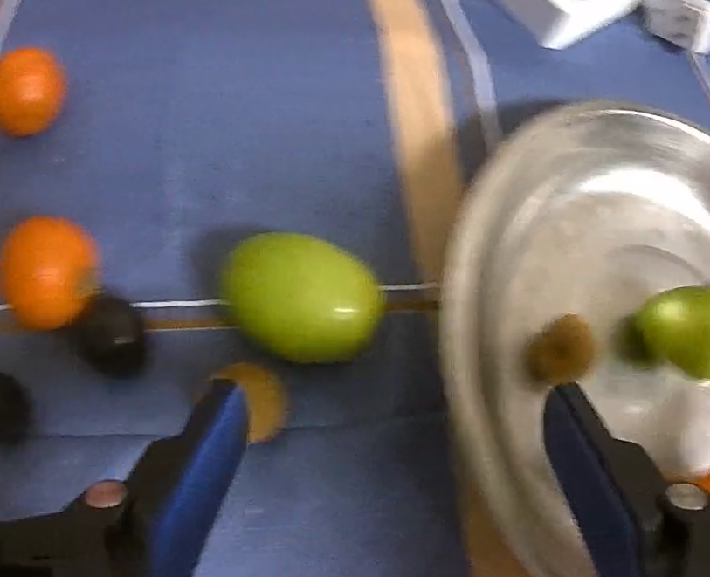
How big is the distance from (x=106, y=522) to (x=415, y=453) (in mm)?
122

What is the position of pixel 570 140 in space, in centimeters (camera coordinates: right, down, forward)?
(9.1, -6.2, 20.7)

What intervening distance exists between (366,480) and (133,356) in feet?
0.28

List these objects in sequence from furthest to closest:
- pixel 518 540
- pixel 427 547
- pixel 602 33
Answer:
pixel 602 33 > pixel 427 547 > pixel 518 540

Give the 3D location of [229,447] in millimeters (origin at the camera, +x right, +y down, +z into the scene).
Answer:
(-25, 31, 100)

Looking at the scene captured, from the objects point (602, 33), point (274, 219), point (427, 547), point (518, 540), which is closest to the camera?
point (518, 540)

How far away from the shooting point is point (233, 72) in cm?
21.3

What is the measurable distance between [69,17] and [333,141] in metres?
0.15

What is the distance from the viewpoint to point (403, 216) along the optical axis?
205mm

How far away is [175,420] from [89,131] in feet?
0.39

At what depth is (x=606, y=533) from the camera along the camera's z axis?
74 millimetres

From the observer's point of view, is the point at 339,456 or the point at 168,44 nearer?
the point at 339,456

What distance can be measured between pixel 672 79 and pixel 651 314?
0.19 m

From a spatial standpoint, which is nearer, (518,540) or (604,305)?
(518,540)

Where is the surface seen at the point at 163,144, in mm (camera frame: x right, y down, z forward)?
(-76, -55, 197)

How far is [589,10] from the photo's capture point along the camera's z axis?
0.25 m

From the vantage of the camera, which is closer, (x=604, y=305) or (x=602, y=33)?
(x=604, y=305)

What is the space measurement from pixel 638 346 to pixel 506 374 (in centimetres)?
6.9

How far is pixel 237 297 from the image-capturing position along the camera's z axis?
0.16 metres

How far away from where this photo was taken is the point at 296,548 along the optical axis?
0.516 ft

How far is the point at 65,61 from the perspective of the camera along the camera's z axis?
20.2 centimetres

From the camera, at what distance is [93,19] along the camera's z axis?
0.694 feet

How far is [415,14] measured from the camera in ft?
0.81
